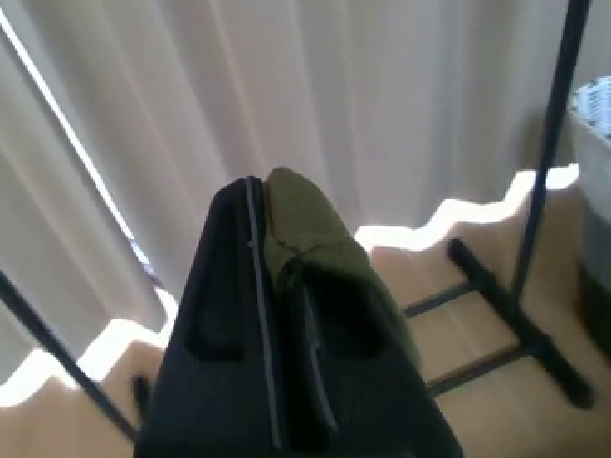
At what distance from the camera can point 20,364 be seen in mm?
1144

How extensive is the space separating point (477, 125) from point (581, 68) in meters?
0.214

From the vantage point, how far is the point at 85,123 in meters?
0.798

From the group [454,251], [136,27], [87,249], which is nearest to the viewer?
[136,27]

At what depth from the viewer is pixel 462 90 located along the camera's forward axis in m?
1.047

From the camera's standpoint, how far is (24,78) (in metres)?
0.707

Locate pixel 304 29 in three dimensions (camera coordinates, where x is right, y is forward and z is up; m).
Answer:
(-0.005, 0.832, 0.308)

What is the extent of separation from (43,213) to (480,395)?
33.65 inches

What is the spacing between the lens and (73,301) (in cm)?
104.9

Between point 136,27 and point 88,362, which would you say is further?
point 88,362

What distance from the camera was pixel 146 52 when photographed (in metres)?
0.772

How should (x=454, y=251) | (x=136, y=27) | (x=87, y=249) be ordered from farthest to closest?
(x=454, y=251) → (x=87, y=249) → (x=136, y=27)

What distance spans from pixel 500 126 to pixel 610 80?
0.901 ft

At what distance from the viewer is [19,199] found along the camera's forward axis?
854mm

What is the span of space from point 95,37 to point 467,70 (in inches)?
25.58

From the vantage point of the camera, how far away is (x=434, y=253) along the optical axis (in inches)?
49.85

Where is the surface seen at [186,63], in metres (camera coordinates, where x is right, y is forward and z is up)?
(-0.181, 0.793, 0.250)

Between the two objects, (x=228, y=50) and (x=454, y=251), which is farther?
(x=454, y=251)

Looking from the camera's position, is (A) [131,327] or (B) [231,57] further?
(A) [131,327]

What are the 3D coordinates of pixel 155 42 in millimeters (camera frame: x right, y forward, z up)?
(-221, 760, 274)

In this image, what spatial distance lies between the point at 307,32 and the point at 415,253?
0.613 m

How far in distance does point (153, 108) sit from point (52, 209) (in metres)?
0.263

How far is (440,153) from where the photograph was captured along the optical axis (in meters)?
1.143
